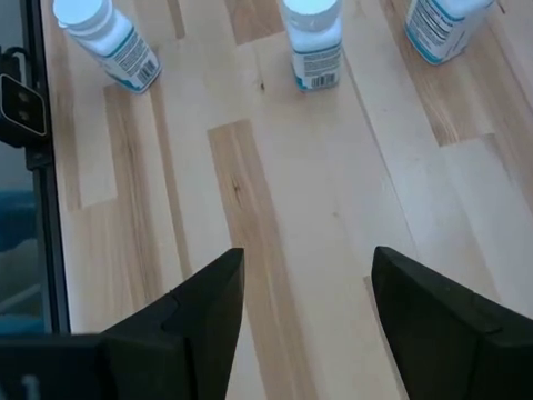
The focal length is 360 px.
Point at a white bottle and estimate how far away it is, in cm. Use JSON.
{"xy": [308, 29], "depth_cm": 24.1}
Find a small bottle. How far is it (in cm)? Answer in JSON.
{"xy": [443, 21], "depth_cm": 25.6}
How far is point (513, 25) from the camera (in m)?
0.299
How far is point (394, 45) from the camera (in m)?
0.308
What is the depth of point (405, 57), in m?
0.304
